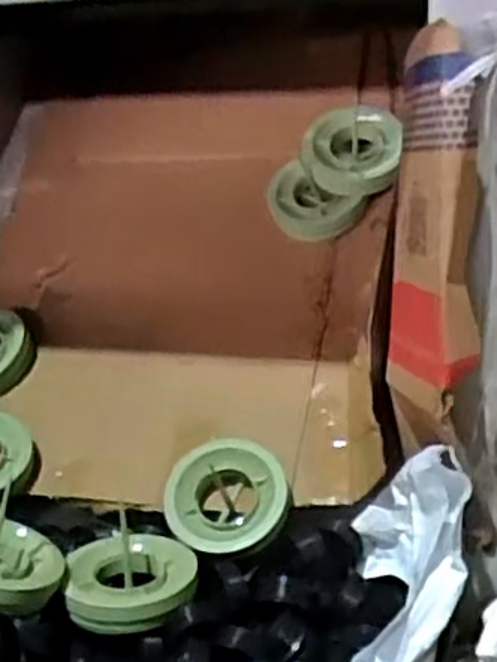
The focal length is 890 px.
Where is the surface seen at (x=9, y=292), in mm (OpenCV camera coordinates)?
(-324, -50, 1228)

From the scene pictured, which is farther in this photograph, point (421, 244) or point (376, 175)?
point (376, 175)

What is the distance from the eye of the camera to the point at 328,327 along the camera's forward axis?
3.440 feet

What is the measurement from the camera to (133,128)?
49.04 inches

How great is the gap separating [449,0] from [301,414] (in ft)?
1.480

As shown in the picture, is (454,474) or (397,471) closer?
(454,474)

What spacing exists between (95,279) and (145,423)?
251mm

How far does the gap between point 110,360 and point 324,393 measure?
0.278m

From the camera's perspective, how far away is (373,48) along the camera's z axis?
53.10 inches

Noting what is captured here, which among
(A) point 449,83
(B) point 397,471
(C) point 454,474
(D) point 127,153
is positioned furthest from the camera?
(D) point 127,153

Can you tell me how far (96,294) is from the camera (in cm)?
122.0

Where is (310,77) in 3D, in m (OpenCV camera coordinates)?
(0.095, -0.383, 1.409)

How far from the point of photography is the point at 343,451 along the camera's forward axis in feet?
3.219

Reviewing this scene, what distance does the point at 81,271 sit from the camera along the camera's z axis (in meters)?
1.211

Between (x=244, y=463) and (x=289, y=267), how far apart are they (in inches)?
12.81

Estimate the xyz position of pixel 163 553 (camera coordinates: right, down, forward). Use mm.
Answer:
(-86, 227, 893)

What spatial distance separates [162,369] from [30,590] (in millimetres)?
380

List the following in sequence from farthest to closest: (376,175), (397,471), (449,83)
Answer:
(376,175)
(397,471)
(449,83)

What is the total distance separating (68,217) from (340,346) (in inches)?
16.08

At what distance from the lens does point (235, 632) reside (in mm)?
791

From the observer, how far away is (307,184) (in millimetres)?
1175

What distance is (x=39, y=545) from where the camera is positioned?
852 mm

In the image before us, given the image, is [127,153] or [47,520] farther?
[127,153]
